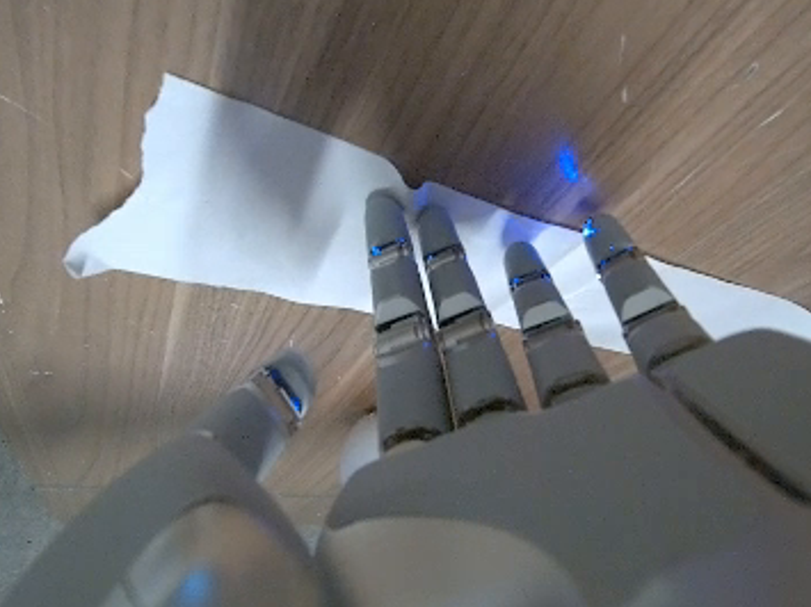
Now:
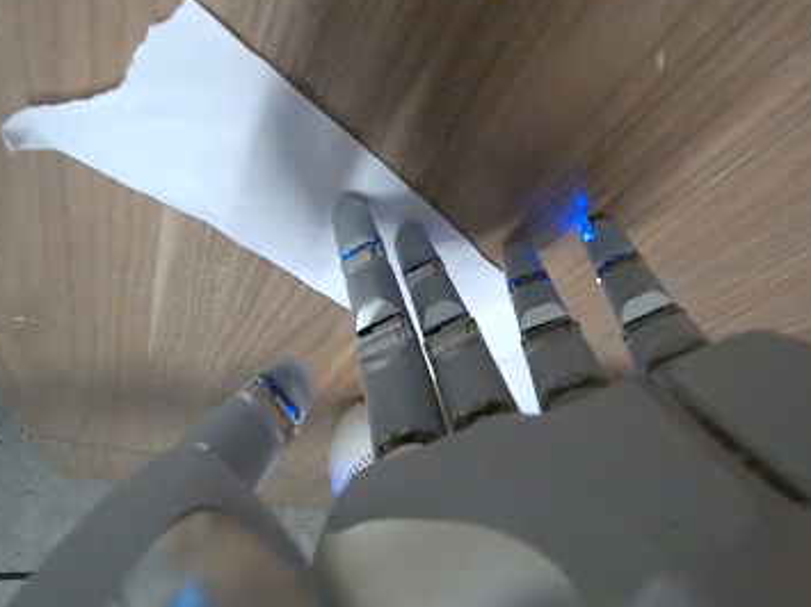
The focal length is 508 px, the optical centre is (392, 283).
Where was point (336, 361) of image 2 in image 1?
[344, 377]
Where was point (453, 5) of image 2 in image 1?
[442, 69]
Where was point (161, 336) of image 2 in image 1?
[172, 374]
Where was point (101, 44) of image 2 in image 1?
[132, 124]
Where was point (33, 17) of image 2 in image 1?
[70, 104]
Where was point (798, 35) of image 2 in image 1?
[721, 72]
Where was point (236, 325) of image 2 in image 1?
[247, 355]
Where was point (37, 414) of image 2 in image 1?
[42, 464]
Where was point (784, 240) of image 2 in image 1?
[728, 232]
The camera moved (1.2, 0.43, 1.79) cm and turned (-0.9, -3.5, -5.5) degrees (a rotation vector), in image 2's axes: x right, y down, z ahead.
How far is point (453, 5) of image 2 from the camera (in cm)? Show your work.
Same point in image 1: (442, 69)
Lens distortion: small, but non-square pixels can throw off triangulation
Depth ≈ 10.5 cm
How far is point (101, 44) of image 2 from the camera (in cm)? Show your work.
Same point in image 1: (132, 124)
Lens distortion: small, but non-square pixels can throw off triangulation
Depth ≈ 11.8 cm
